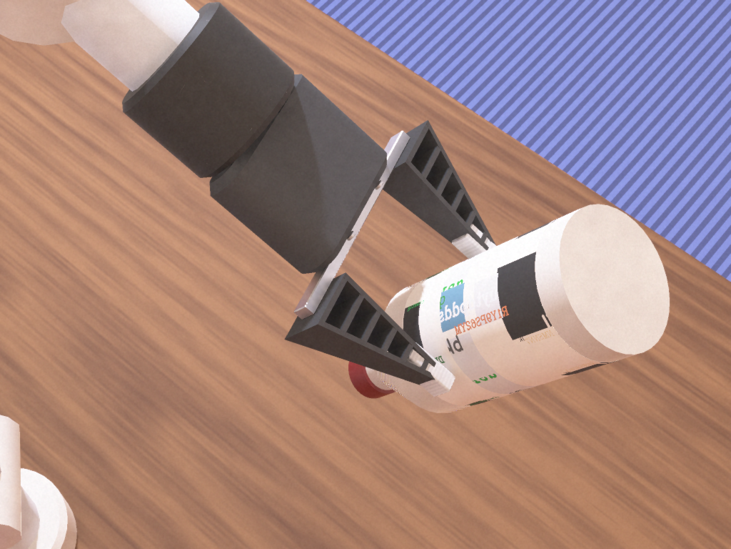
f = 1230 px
> the depth at the bottle at pixel (532, 310)? (in mm)
539 millimeters
> the depth at the spot at (270, 16)? (in mm)
1001 millimeters
> the depth at the spot at (169, 86)? (in mm)
524 millimeters
> the depth at the spot at (1, 485)? (in mm)
679 millimeters
